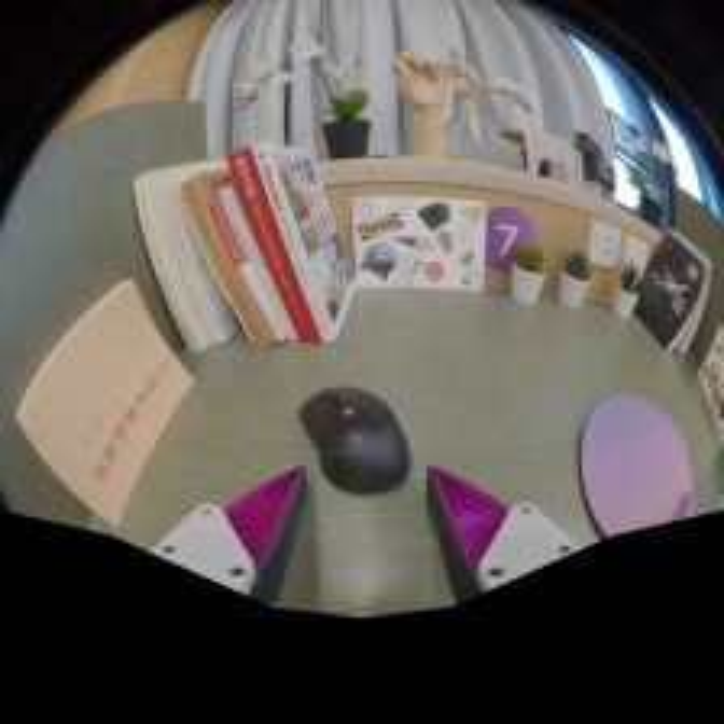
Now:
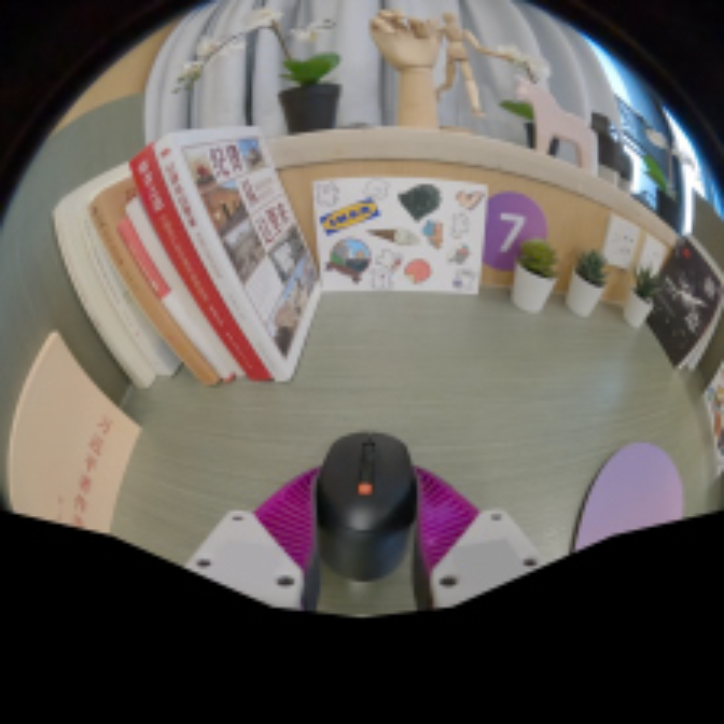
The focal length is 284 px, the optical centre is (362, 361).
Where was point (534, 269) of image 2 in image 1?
[528, 266]
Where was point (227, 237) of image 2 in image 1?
[300, 224]
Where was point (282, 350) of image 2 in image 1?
[332, 316]
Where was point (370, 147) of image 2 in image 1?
[396, 172]
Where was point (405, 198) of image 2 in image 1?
[423, 213]
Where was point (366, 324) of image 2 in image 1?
[394, 309]
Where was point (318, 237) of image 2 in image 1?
[355, 242]
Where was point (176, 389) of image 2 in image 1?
[230, 352]
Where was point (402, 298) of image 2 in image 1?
[421, 293]
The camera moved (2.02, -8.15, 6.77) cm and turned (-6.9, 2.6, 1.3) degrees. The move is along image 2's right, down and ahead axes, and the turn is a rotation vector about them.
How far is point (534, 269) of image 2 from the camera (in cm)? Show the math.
In image 1: (528, 266)
Lens distortion: too large to triangulate
Depth by eye ~ 29.9 cm
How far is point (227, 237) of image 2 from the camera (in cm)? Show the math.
In image 1: (300, 224)
Lens distortion: too large to triangulate
Depth by eye ~ 18.4 cm
